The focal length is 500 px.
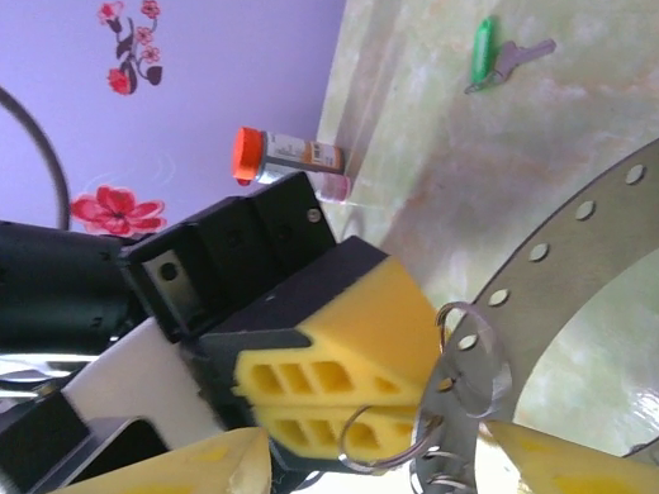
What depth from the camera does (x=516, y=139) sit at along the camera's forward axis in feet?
0.930

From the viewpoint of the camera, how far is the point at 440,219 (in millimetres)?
347

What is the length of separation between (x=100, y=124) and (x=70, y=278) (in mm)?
483

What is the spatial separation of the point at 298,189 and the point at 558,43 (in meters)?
0.182

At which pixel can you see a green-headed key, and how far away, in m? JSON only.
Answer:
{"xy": [486, 55], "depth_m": 0.309}

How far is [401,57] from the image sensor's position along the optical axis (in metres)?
0.430

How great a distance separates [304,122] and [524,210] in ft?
1.571

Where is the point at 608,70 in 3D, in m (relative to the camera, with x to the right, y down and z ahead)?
(0.134, -0.085, 0.228)

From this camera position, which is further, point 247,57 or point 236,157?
point 247,57

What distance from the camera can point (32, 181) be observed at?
2.015 feet

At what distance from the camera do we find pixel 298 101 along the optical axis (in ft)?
2.257

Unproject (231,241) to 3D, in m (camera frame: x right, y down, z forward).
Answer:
(-0.032, -0.002, 0.167)

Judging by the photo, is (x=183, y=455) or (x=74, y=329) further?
(x=74, y=329)

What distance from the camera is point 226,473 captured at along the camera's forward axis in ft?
0.238

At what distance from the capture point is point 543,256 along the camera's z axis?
0.093m

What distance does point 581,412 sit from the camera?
0.726 feet

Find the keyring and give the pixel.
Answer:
[502, 379]

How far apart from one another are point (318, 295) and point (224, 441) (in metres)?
0.053

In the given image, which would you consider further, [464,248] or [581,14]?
[464,248]
